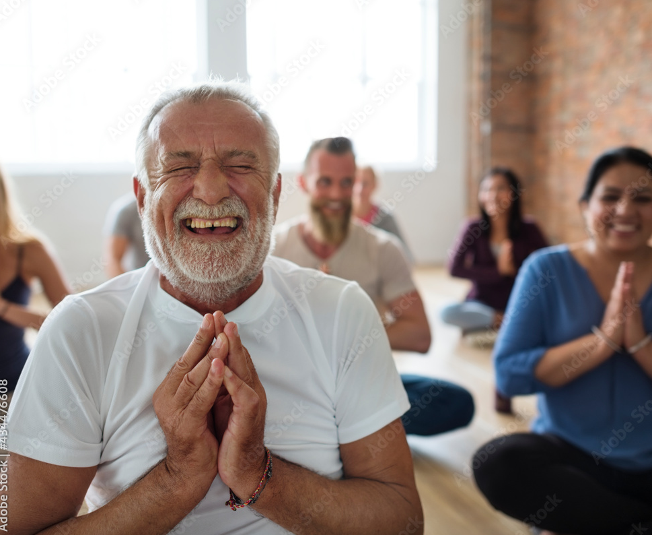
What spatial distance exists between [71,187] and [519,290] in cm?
590

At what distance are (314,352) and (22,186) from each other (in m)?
6.22

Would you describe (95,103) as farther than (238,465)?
Yes

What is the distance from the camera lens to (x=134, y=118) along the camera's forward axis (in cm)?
659

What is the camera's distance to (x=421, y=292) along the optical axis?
20.4 ft

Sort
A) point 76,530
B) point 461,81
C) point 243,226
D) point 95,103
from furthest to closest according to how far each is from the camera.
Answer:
1. point 461,81
2. point 95,103
3. point 243,226
4. point 76,530

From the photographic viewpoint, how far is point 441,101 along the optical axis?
7978 millimetres

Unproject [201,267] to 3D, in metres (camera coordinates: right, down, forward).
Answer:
(-0.25, 0.00, 1.15)

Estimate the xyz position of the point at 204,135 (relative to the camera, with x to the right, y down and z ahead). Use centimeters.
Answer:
(-25, -27, 116)

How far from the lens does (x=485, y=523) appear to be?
2032mm

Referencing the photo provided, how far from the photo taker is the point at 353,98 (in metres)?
7.83

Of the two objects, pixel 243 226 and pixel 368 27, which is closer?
pixel 243 226

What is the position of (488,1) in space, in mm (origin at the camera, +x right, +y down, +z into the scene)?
(2101, -3440, 7383)

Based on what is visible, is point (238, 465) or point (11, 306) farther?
point (11, 306)

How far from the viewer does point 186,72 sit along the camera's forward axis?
657 cm

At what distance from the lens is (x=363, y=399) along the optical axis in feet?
3.86

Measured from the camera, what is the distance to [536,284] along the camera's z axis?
188 cm

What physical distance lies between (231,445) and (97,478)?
0.32 metres

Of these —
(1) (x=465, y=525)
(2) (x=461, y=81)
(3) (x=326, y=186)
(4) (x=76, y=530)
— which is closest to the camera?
(4) (x=76, y=530)

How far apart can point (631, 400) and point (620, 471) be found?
0.71 ft

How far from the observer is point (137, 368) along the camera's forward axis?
1.12 metres

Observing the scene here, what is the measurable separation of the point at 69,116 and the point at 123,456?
21.1ft

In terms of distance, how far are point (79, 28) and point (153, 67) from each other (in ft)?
2.92
